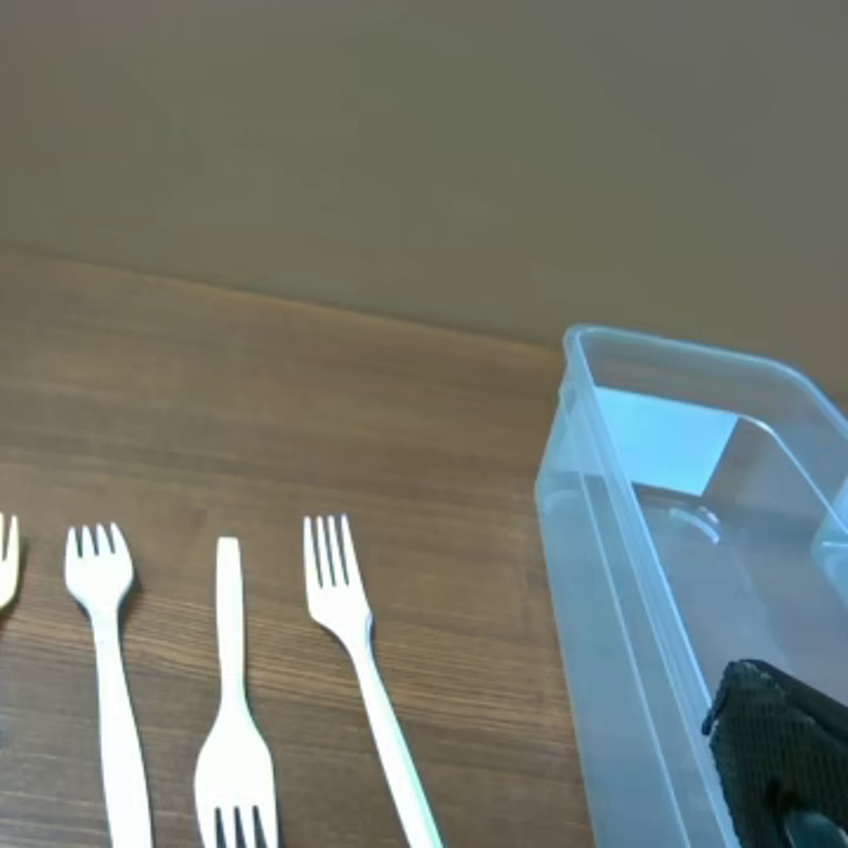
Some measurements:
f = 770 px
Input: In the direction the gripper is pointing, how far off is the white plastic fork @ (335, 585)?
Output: 21.3 cm
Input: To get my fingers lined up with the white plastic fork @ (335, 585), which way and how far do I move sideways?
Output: 1.1 cm to the left
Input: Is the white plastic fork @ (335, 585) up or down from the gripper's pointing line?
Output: down
